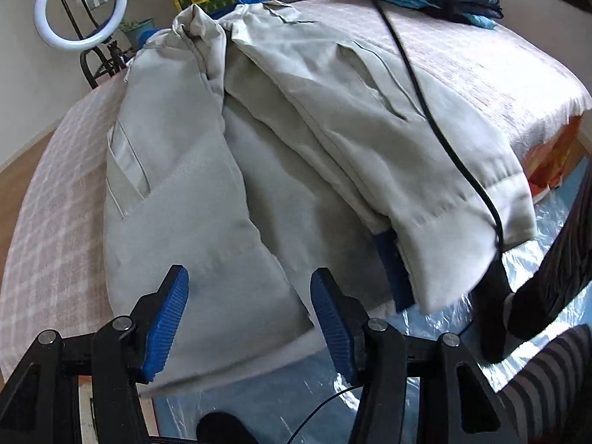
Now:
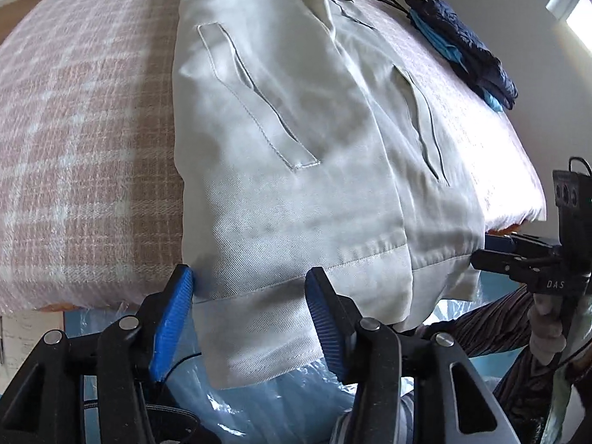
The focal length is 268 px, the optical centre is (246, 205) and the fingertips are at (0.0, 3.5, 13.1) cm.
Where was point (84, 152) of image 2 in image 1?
[94, 237]
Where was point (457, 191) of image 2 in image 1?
[443, 121]
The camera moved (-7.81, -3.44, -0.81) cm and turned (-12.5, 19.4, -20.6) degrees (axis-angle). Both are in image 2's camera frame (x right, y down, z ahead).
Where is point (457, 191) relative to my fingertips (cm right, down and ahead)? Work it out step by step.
In image 1: (443, 121)
Lens distortion: too large to triangulate
Depth ≈ 16.9 cm
Right of the camera ≈ 17.2 cm
Down from the camera ≈ -1.1 cm
Offset = (right, down, depth) - fingertips = (17.2, -1.1, 16.9) - (0.0, 3.5, 13.1) = (17.2, -4.6, 3.8) cm
Would closing now pinch that exact spot? no
